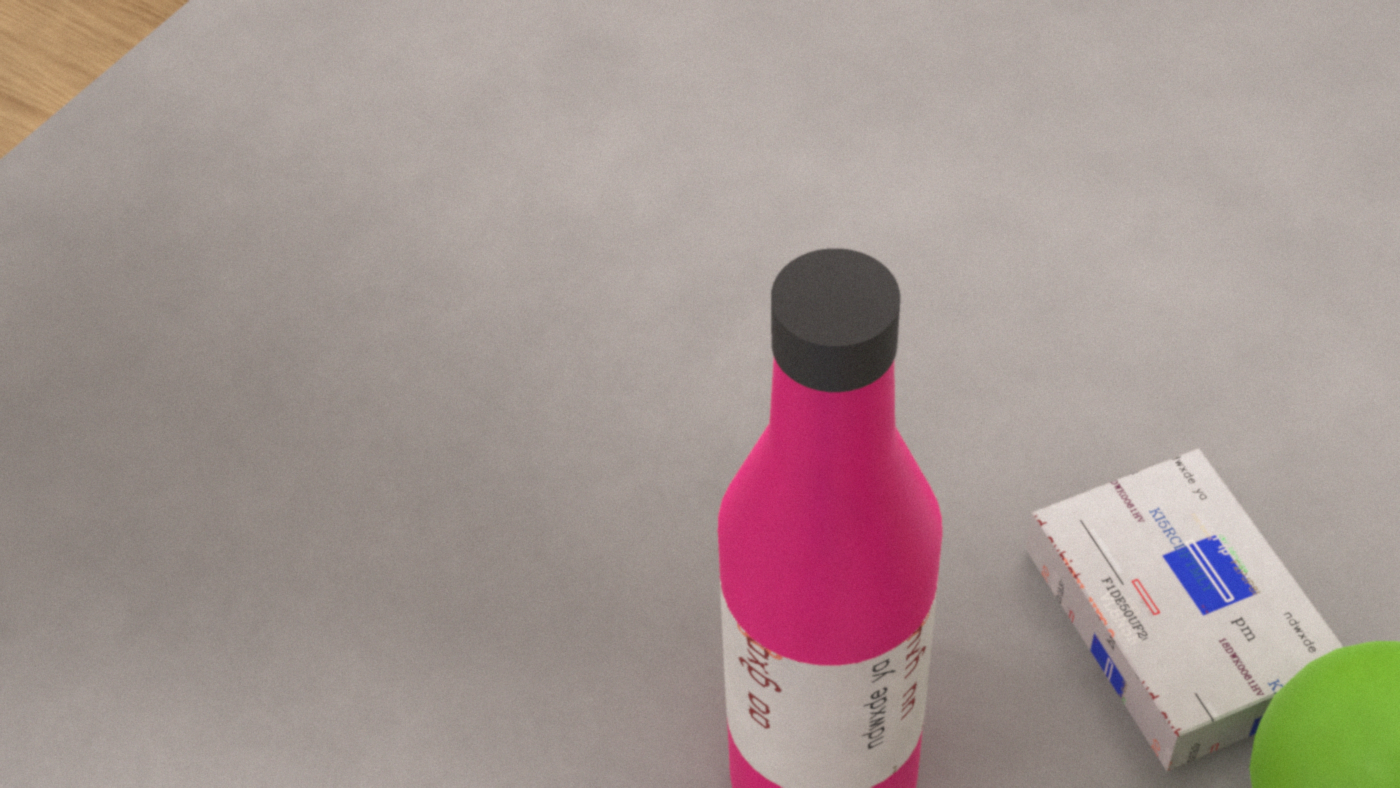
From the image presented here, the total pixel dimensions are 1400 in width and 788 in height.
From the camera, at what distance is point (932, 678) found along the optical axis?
2.219ft

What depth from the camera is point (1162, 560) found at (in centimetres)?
67.3

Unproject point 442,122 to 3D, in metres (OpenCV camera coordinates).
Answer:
(-0.106, -0.112, 0.846)

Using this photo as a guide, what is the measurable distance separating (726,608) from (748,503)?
0.152 ft

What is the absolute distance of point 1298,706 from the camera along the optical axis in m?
0.60

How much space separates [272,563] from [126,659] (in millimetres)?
58

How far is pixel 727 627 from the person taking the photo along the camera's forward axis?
0.57 m

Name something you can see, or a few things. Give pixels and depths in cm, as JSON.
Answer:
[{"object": "box", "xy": [1179, 603], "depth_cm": 66.3}]

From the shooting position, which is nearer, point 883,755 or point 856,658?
point 856,658

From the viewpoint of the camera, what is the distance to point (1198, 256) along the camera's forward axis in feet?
2.58

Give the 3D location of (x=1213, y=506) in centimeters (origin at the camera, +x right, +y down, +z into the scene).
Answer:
(17.1, 3.8, 68.6)

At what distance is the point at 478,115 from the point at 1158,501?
0.33 m

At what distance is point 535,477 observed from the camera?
0.73 m

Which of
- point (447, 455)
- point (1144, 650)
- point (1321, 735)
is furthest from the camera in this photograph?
point (447, 455)

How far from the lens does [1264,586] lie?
0.67 meters

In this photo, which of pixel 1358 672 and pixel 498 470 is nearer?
pixel 1358 672

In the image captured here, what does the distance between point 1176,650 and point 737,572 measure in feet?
0.61

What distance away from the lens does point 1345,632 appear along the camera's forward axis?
68.2 cm
